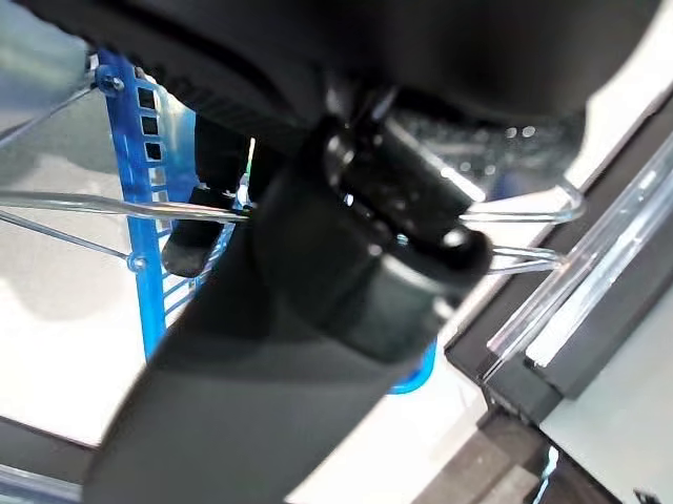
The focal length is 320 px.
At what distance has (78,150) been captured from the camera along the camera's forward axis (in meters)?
0.44

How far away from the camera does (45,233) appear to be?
45.3 cm

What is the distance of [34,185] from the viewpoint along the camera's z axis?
1.443 feet

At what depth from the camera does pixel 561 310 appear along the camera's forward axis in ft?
2.22

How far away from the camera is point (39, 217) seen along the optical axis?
44.2cm

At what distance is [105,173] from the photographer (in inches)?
18.10

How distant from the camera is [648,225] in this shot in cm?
65.8

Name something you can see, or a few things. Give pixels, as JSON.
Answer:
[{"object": "blue wall", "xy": [150, 284]}]

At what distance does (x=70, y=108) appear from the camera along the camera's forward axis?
425 millimetres
